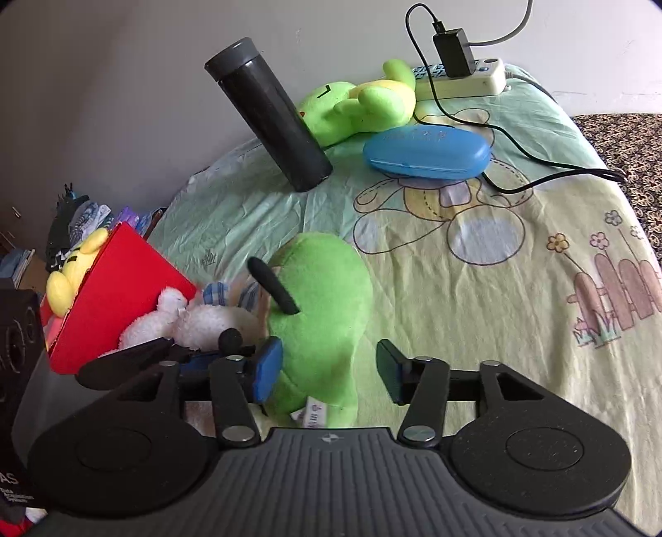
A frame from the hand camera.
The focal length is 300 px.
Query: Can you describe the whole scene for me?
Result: A black gripper reaches over a surface covered with a pale green and cream cloth printed with cartoon designs, flowers and a fence. Several plush toys, a black flask, a blue case and a power strip with cables sit on it. A red box-like object and more clutter are off to the left, with a plain wall behind.
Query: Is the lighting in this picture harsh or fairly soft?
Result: Fairly soft and even
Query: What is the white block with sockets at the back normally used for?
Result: Supplying power to plugged-in devices
Query: Relative to the white plush at x=199, y=318, how far back does the red box at x=116, y=298 sit?
Result: by 5.2 centimetres
